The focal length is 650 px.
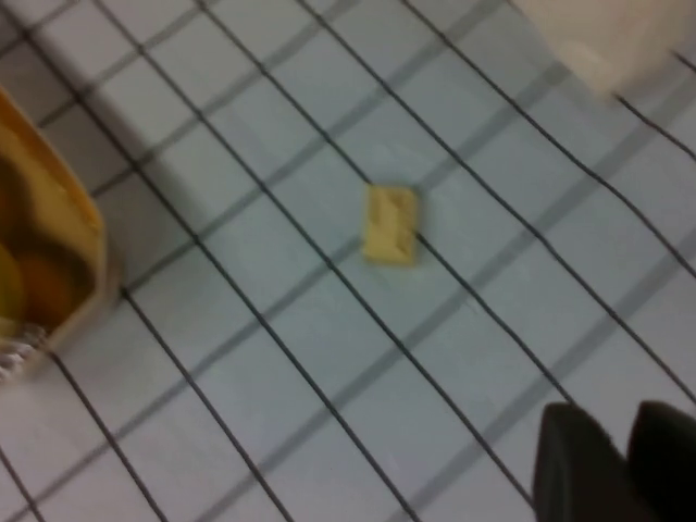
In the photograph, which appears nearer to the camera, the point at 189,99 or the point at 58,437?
the point at 58,437

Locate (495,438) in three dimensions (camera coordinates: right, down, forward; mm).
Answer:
(69, 76, 291)

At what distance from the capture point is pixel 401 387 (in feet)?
0.973

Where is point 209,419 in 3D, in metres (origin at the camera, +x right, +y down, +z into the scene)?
(-0.058, 0.067, 0.293)

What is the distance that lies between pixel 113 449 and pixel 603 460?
0.244 meters

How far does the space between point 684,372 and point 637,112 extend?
13.0cm

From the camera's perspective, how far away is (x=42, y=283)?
0.308 m

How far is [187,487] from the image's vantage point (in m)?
0.286

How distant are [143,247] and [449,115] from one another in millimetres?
165

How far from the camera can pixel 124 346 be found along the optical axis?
30.1 centimetres

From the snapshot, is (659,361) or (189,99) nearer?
(659,361)

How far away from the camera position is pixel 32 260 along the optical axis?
31.0cm

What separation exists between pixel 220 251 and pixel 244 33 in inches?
4.68

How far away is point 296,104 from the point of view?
0.333 meters

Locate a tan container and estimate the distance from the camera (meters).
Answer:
(50, 250), 0.311 meters

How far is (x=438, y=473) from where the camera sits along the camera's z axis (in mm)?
287

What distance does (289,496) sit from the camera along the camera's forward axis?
285 millimetres
